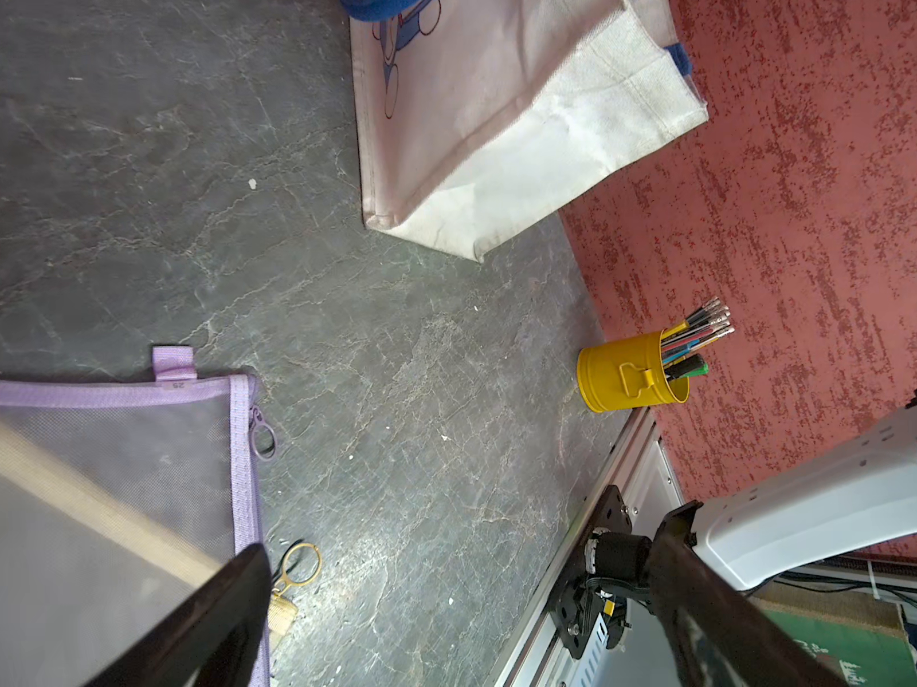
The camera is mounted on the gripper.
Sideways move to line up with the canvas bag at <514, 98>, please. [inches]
right by 1.3 inches
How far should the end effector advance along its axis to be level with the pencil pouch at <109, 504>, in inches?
3.0 inches
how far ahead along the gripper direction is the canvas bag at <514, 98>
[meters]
0.220 meters
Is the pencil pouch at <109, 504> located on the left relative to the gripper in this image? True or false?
true
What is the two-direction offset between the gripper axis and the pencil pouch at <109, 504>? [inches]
left by 7.1 inches, down by 2.8 inches
